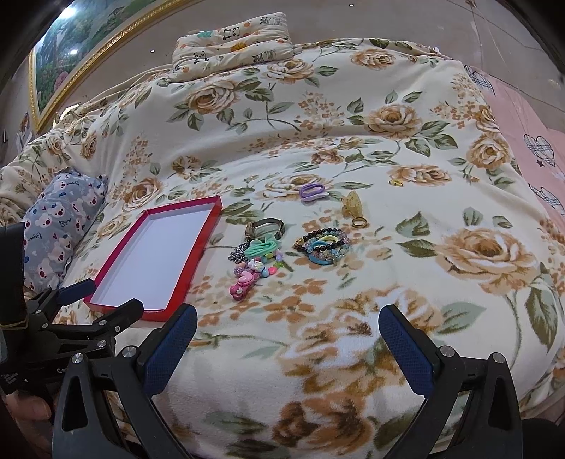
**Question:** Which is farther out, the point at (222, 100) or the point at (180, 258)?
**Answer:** The point at (222, 100)

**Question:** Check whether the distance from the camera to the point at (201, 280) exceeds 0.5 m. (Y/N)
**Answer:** N

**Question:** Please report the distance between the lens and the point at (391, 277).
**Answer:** 0.22 m

